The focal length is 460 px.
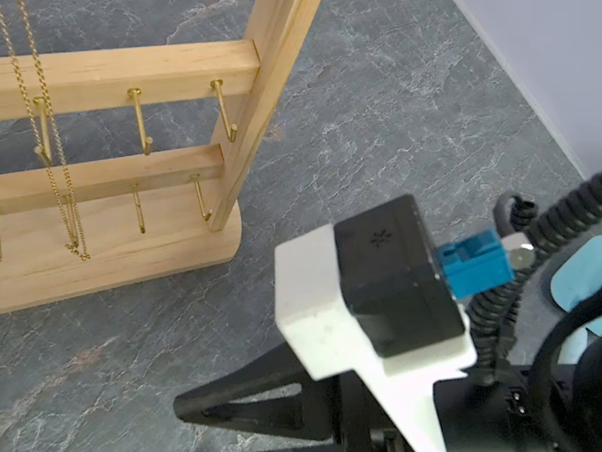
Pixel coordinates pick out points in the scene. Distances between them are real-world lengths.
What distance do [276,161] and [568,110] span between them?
37.2 cm

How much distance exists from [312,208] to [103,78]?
250mm

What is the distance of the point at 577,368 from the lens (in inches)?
6.40

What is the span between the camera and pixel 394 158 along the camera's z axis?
18.49 inches

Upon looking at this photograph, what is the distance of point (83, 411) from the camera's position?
0.990ft

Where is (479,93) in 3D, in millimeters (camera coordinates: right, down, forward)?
(198, -142, 545)

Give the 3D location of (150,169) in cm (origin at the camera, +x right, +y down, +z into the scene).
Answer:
(-9.5, -3.4, 28.0)

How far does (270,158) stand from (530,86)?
0.35m

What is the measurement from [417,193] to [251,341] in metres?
0.22

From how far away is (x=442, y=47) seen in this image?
1.823 ft

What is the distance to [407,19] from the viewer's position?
55.6 cm

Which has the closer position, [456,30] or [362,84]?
[362,84]

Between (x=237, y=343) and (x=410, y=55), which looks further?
(x=410, y=55)

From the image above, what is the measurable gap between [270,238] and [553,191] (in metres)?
0.32

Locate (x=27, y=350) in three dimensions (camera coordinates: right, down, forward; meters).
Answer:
(-0.191, 0.081, 0.302)

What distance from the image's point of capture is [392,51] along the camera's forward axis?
0.53 m

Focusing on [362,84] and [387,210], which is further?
[362,84]

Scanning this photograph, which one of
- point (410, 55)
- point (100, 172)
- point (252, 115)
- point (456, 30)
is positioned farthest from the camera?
point (456, 30)

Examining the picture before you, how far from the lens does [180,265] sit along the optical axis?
348 mm

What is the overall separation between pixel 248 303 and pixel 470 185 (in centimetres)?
26.3

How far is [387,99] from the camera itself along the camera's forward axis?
0.50 metres

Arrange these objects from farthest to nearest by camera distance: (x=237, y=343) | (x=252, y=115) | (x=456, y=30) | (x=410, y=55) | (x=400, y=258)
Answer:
(x=456, y=30) → (x=410, y=55) → (x=237, y=343) → (x=252, y=115) → (x=400, y=258)

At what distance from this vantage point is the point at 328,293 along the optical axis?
123 millimetres
